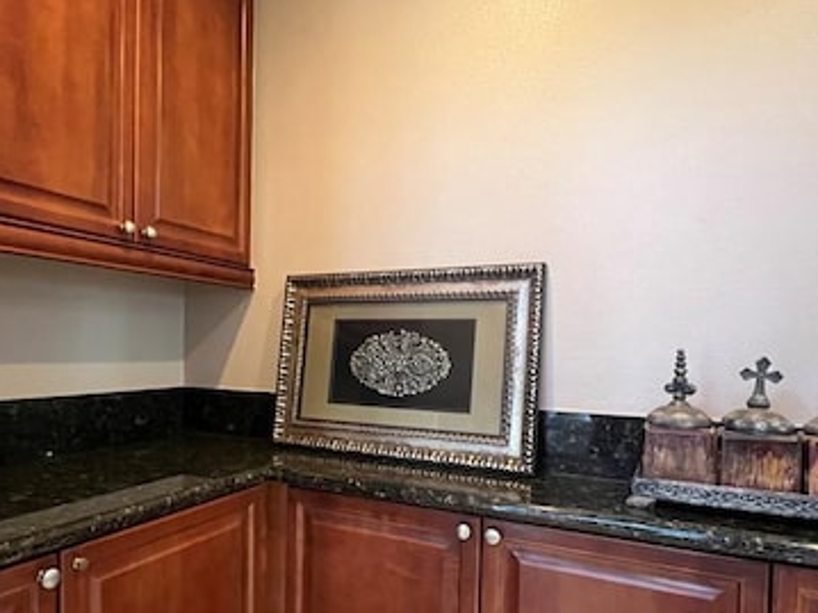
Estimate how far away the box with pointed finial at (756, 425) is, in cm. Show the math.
Opposite edges: (764, 357), (760, 490)
Actual span ≈ 24.8 cm
Span in the image = sqrt((764 - 760)^2 + (490 - 357)^2) = 133 px
Focal length ≈ 600 px
Distance = focal length * actual span / span in the image = 600 * 24.8 / 133 = 111.9 cm
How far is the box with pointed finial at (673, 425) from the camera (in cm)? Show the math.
Opposite edges: (684, 351), (673, 481)
Actual span ≈ 25.8 cm
Span in the image = sqrt((684 - 673)^2 + (481 - 351)^2) = 130 px
Distance = focal length * actual span / span in the image = 600 * 25.8 / 130 = 119.1 cm
